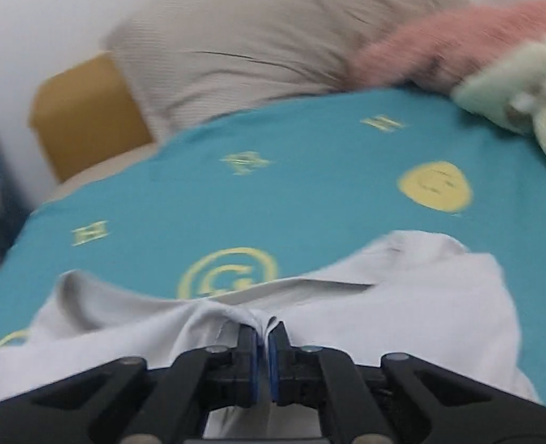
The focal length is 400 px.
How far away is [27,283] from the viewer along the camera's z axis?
1.162ft

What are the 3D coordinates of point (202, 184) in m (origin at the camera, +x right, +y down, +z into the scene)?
(-0.077, -0.042, 0.426)

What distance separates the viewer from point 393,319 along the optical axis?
14.7 cm

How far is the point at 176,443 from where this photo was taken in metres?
0.057

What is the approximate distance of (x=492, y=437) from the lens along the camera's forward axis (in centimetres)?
5.2

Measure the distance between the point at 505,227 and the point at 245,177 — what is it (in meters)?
0.258

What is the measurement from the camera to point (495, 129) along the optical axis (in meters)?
0.381

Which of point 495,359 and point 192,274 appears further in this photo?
point 192,274

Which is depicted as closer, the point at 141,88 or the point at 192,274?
the point at 192,274

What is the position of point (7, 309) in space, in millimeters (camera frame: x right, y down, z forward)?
(-264, 85, 324)

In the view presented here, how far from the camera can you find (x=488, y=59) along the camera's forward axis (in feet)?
1.198

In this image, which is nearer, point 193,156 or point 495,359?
point 495,359

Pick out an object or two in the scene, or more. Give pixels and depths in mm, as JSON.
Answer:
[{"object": "garment", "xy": [412, 301], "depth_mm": 152}, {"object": "grey pillow", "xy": [284, 34], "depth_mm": 623}, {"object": "ochre headboard", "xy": [81, 120], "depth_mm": 706}]

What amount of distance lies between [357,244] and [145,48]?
0.563 meters

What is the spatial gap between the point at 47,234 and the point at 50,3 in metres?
0.611

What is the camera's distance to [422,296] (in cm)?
15.4

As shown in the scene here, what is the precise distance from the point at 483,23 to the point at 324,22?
0.983ft

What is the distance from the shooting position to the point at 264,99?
2.023 feet
